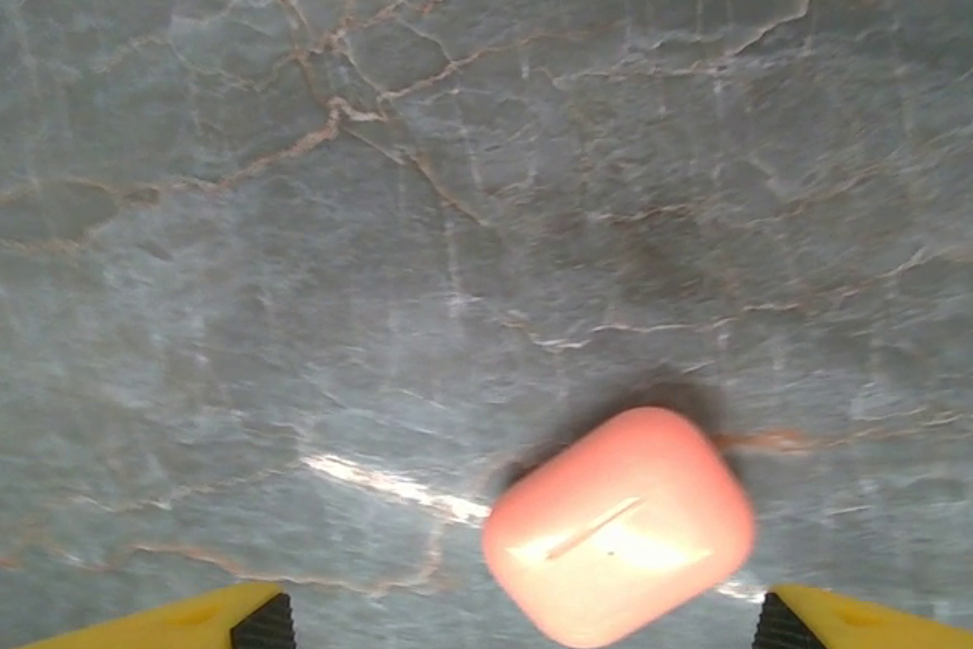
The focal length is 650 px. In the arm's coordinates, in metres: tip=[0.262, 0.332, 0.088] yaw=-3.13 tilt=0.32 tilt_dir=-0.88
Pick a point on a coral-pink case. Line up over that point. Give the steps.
Coral-pink case: at (620, 525)
Where the gripper would land: (571, 480)
Error right in the image ≈ 0.011 m
Error up in the image ≈ -0.008 m
Image right, in the arm's axes = (cos(yaw), sin(yaw)) = (cos(-3.13), sin(-3.13)) = (-1.000, -0.012)
Image up, in the arm's axes = (-sin(yaw), cos(yaw)) = (0.012, -1.000)
Move = error right × image right + error up × image up = 0.011 × (-1.000, -0.012) + (-0.008) × (0.012, -1.000) = (-0.011, 0.008) m
Target = tip + move = (0.262, 0.332) + (-0.011, 0.008) = (0.251, 0.340) m
Length of the move = √((-0.011)² + 0.008²) = 0.014 m
Lined up before the move (within 0.02 m)? 0.014 < 0.02, so yes
